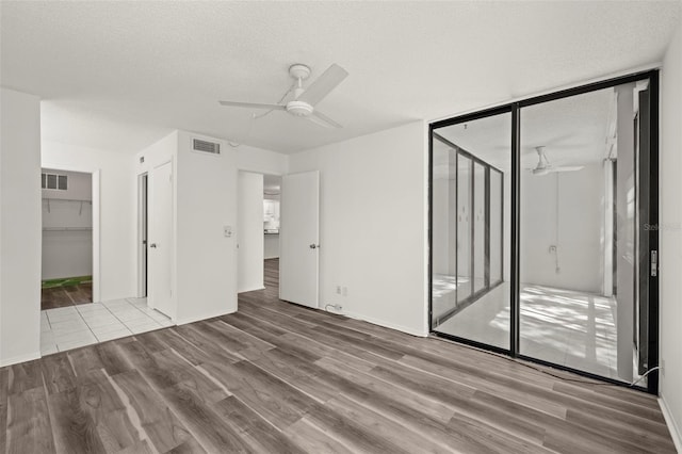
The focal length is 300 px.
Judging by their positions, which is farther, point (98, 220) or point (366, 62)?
point (98, 220)

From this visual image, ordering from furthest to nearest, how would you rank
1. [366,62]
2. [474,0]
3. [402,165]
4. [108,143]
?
1. [108,143]
2. [402,165]
3. [366,62]
4. [474,0]

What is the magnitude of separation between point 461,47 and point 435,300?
8.70 ft

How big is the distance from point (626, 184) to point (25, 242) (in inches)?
212

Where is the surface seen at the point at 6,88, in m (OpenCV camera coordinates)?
(-3.06, -1.26, 2.70)

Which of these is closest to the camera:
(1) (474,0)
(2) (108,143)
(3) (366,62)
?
(1) (474,0)

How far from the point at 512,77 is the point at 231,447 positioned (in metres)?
3.35

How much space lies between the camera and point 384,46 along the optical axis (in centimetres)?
205

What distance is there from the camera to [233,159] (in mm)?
4441

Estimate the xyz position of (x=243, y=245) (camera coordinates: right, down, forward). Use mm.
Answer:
(-1863, 356, 5641)

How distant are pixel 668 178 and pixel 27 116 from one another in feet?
17.6

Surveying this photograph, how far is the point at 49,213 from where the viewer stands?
6152 mm

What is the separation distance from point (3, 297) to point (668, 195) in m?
5.43

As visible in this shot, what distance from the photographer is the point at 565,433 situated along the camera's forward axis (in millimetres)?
1850

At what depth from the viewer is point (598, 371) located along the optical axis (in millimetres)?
2510

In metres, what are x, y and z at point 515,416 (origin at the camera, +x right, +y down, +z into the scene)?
(1.18, 1.29, 2.01)

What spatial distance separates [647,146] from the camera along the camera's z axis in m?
2.31

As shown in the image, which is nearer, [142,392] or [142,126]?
[142,392]

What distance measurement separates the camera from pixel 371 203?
4008mm

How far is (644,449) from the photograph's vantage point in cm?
171

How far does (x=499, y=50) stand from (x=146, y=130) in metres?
4.11

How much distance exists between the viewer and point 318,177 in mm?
4582

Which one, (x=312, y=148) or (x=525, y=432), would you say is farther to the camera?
(x=312, y=148)
